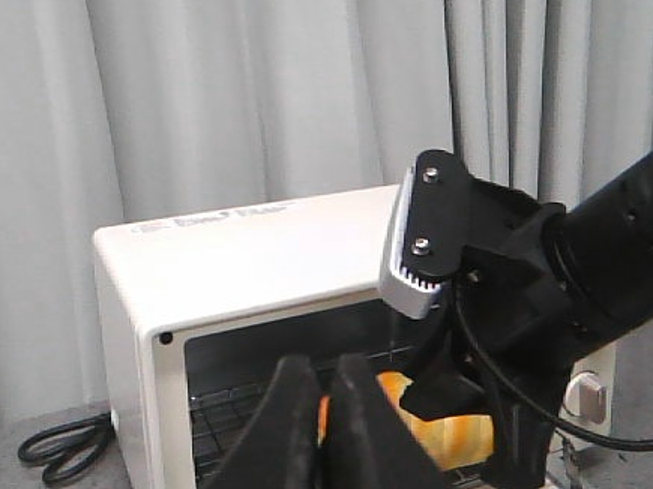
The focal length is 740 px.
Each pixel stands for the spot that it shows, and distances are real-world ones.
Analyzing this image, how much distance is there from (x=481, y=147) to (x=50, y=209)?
0.466 m

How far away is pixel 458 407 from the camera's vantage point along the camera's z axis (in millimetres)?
367

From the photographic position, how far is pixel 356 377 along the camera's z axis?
0.337 feet

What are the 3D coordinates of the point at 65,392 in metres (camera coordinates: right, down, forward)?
(-0.253, 0.143, 0.731)

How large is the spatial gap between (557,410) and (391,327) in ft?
0.983

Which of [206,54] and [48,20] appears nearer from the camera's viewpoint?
[48,20]

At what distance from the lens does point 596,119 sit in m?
0.926

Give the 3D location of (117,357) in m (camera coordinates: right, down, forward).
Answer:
(-0.145, 0.078, 0.521)

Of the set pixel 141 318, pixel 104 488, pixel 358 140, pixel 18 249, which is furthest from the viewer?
pixel 358 140

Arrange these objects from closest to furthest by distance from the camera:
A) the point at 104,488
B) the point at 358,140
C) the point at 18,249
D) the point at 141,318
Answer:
the point at 141,318, the point at 104,488, the point at 18,249, the point at 358,140

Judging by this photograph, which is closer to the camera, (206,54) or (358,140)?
(206,54)

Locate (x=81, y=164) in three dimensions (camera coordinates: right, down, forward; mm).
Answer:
(-220, -72, 662)

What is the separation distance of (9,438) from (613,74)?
0.781m

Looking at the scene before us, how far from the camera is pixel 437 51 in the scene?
80.2 cm

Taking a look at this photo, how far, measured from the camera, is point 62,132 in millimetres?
650

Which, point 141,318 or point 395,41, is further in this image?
point 395,41

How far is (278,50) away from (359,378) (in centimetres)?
66.2

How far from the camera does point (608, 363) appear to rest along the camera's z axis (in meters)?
0.557

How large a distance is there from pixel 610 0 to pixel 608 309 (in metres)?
0.700

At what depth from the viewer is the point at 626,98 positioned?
0.922 meters

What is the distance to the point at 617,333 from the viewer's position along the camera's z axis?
30.8cm

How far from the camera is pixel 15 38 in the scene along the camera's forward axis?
626mm

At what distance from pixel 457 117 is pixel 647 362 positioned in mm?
325
